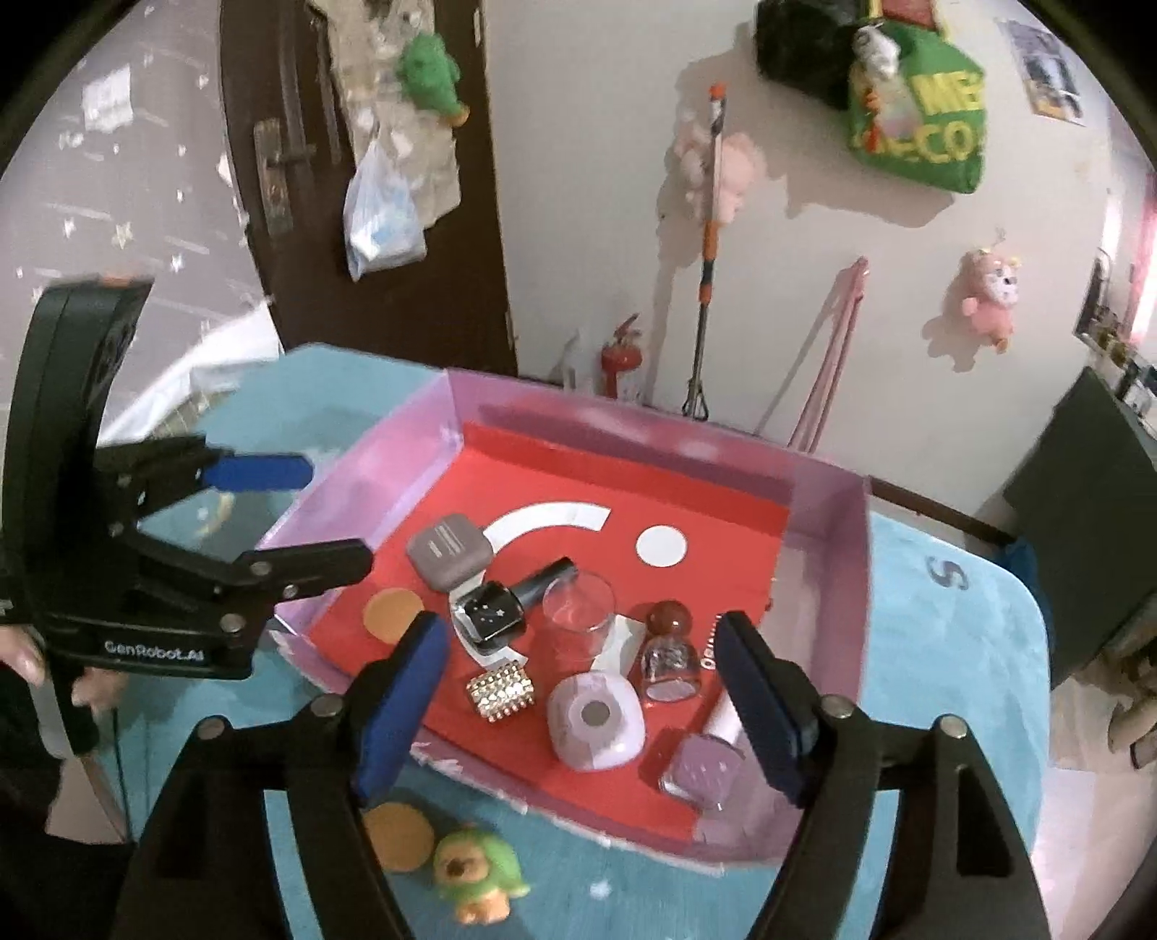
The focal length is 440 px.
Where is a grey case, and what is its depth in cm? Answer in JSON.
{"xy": [449, 550], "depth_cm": 26.8}
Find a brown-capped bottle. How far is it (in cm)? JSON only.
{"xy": [669, 651], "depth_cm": 20.7}
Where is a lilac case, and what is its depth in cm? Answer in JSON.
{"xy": [595, 720], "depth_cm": 19.0}
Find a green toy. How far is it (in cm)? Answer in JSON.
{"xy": [481, 872], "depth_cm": 13.5}
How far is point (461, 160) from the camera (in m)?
0.93
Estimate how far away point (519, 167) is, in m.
1.02
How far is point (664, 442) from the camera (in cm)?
28.2
